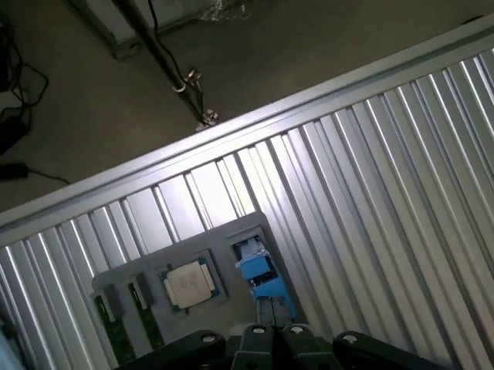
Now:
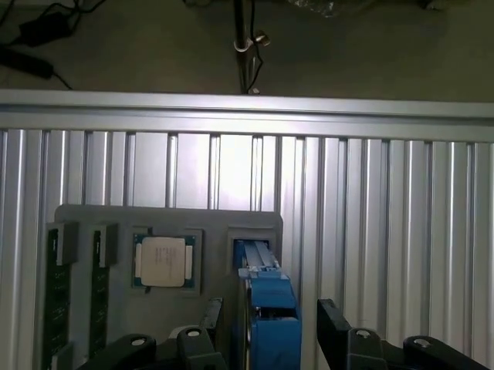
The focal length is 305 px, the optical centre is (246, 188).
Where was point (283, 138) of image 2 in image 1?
[238, 152]
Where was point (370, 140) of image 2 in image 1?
[304, 125]
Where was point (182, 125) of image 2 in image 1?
[158, 176]
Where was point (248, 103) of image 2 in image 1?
[199, 139]
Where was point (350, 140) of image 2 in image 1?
[289, 132]
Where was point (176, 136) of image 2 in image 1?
[157, 186]
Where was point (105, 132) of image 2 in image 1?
[103, 208]
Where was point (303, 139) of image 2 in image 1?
[254, 146]
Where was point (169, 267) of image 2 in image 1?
[195, 287]
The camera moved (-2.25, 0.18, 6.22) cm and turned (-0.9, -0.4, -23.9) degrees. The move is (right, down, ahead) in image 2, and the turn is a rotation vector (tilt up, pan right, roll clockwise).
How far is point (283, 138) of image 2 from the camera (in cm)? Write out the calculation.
Same point in image 1: (238, 152)
Lens distortion: small
Corrected for the turn = (238, 152) rotated by (0.9, 0.4, 23.9) degrees = (256, 148)
Disparity in x = 256 - 283 = -27 px
Pixels from centre = 256 - 246 = 10 px
Depth = (focal length * move right - pixels from centre * move ahead) / disparity = (305 * (-2.25) - 10 * 6.22) / (-27) = (-686.25 - 62.2) / (-27) = -748.45 / (-27) = 27.7 cm
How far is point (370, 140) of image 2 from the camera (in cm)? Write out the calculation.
Same point in image 1: (304, 125)
Lens distortion: small
Corrected for the turn = (304, 125) rotated by (0.9, 0.4, 23.9) degrees = (328, 150)
Disparity in x = 328 - 370 = -42 px
Pixels from centre = 328 - 246 = 82 px
Depth = (focal length * move right - pixels from centre * move ahead) / disparity = (305 * (-2.25) - 82 * 6.22) / (-42) = (-686.25 - 510.04) / (-42) = -1196.29 / (-42) = 28.5 cm
